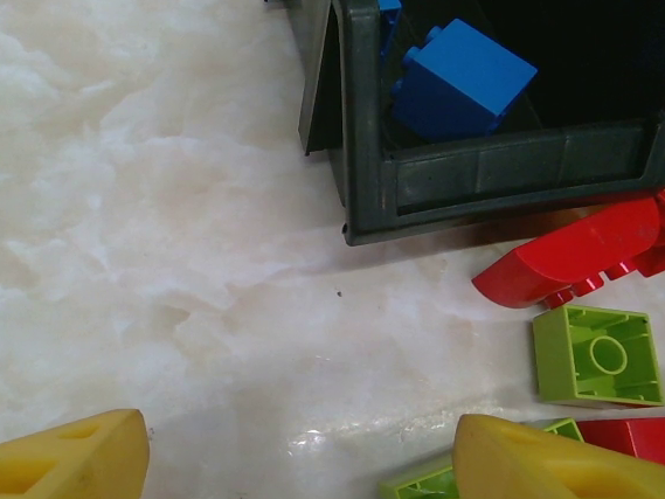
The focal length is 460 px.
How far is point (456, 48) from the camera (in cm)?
17.4
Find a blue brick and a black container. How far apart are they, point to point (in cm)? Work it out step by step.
Blue brick: at (457, 91), depth ≈ 16.7 cm
Black container: at (589, 136), depth ≈ 15.0 cm
Offset across the image ≈ 4.3 cm
Depth offset = 16.7 − 15.0 = 1.7 cm
Total distance = √(offset across the image² + depth offset²) = √(4.3² + 1.7²) = 4.6 cm
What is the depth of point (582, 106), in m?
0.18
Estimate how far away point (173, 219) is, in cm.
17.9
